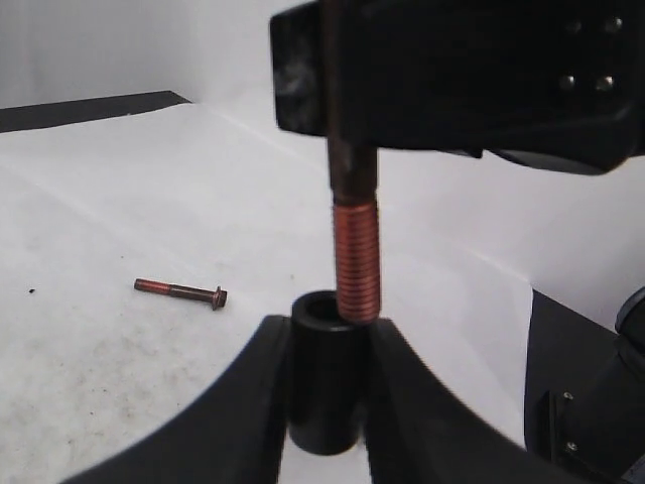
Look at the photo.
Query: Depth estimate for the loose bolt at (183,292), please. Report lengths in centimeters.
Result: 41.4
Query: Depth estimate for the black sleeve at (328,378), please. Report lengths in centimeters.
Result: 10.6
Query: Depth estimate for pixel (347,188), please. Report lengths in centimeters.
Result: 9.1
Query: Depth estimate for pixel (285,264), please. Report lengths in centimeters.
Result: 51.8
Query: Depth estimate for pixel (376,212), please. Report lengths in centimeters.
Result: 9.6
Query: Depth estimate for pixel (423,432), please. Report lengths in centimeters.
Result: 7.1
